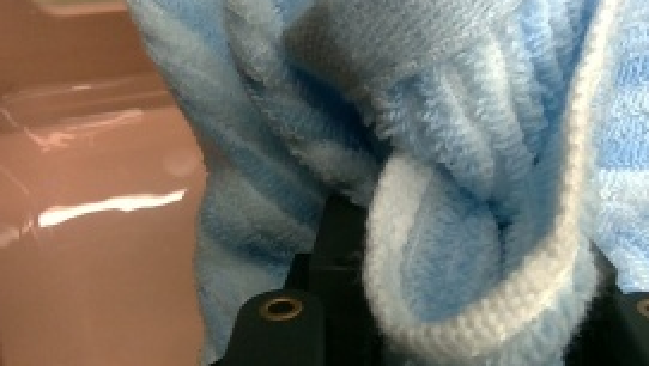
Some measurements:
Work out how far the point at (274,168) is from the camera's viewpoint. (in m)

0.099 metres.

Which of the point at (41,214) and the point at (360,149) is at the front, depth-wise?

The point at (360,149) is the nearer one.

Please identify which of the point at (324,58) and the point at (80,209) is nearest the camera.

The closer one is the point at (324,58).

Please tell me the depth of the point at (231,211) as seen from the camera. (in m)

0.101 metres.

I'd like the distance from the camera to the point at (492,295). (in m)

0.064 metres, roughly.

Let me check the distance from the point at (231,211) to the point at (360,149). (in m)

I'd say 0.028 metres.

